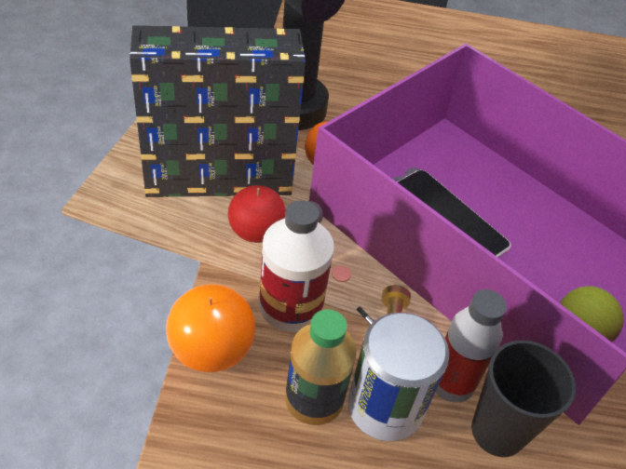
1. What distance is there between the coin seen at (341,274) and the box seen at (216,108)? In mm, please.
That's roughly 222 mm.
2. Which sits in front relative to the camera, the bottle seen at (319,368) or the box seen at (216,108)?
The bottle is in front.
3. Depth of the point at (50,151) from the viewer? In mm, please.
The point at (50,151) sits about 2099 mm away.
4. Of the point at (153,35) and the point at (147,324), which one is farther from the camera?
That would be the point at (147,324).
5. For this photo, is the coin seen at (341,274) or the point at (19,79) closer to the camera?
The coin seen at (341,274) is closer.
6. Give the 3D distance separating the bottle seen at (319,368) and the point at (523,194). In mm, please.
Close to 423 mm.
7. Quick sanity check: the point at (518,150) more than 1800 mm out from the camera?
nope
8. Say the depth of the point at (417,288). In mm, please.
It's about 784 mm away.
